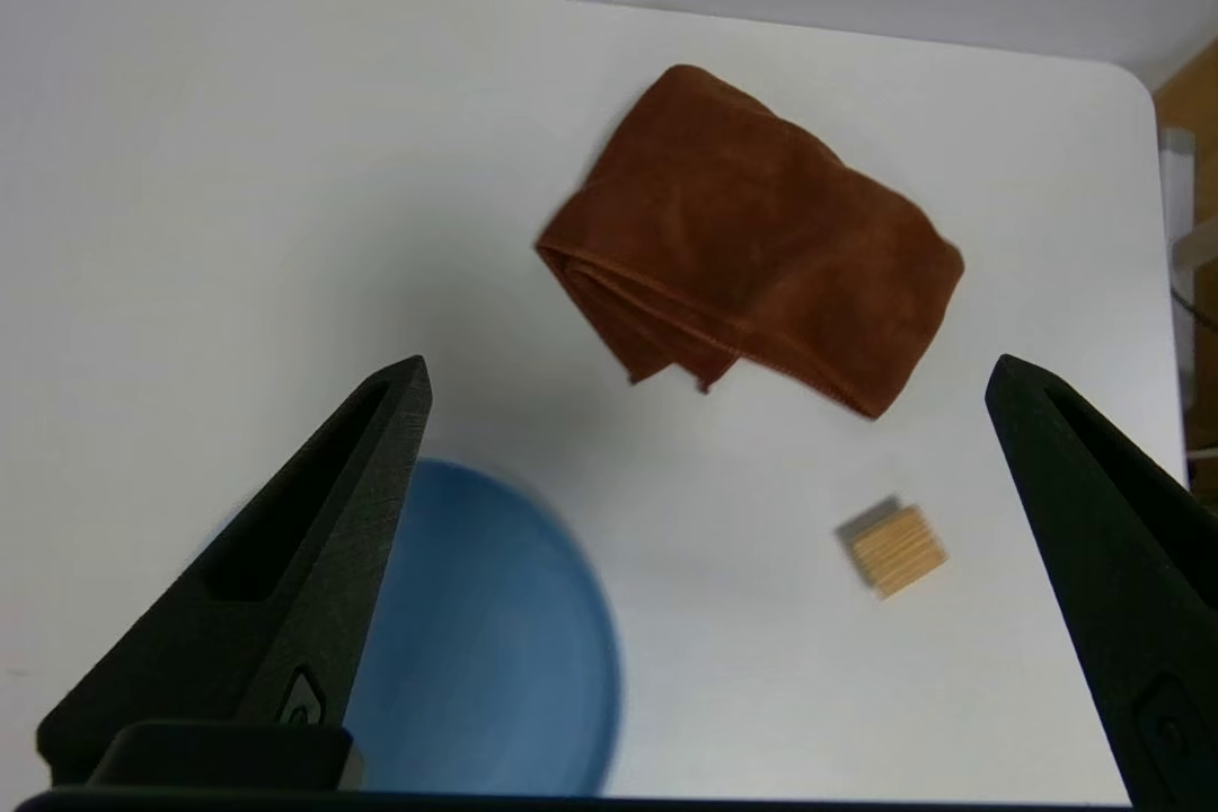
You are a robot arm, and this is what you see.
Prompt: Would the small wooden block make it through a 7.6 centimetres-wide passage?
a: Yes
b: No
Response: a

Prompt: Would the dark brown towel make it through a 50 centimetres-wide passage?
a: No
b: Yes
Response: b

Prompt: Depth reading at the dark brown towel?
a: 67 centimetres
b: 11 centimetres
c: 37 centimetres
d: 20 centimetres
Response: c

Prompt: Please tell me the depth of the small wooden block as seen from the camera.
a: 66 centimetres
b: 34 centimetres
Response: b

